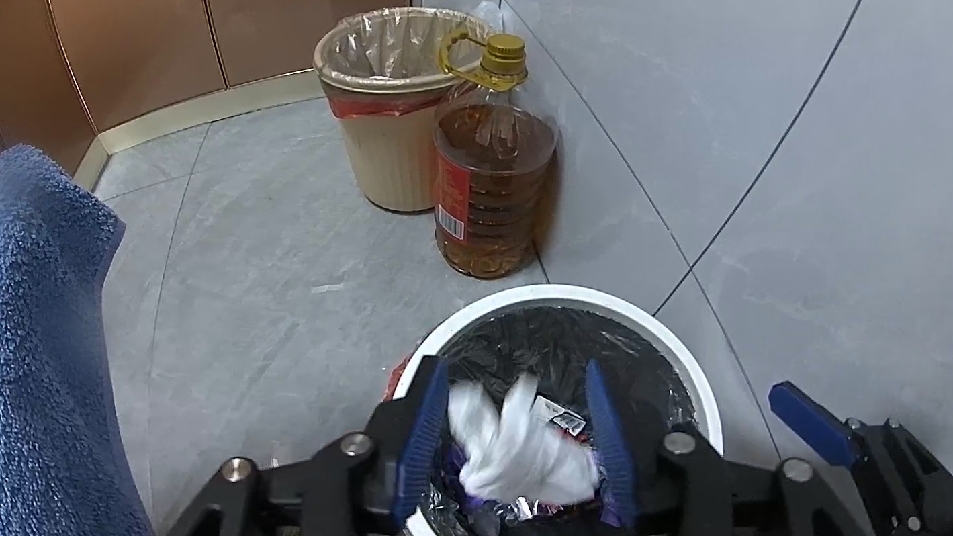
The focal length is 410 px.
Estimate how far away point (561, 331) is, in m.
0.358
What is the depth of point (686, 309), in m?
0.334
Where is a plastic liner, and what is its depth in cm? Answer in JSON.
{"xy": [375, 64], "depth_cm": 60.7}
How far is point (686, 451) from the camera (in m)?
0.074
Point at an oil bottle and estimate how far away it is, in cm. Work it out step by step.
Pixel: (495, 143)
Opposite edges: (436, 153), (553, 153)
Size in pixels = 553 − 436 = 117 px
Physical size ≈ 14.3 cm
Depth = focal length × physical size ÷ size in pixels = 410 × 14.3 ÷ 117 = 50.1 cm
